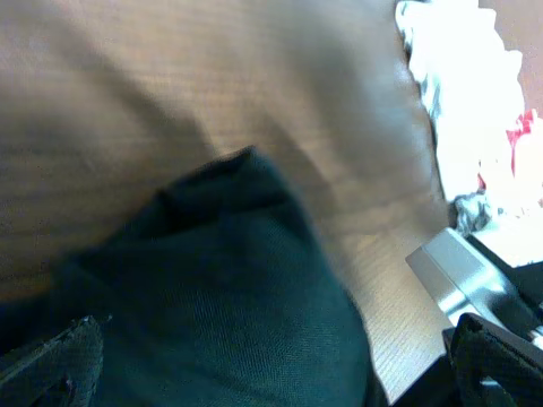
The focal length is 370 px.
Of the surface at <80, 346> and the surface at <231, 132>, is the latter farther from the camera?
yes
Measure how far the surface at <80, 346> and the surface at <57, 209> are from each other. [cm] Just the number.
5.8
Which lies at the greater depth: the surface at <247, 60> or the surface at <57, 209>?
surface at <247, 60>
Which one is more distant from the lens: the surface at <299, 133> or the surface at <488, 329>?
surface at <299, 133>
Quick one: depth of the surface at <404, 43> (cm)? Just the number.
39.6
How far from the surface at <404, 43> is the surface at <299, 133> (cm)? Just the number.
24.2
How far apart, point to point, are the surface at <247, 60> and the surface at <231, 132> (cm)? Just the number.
4.8
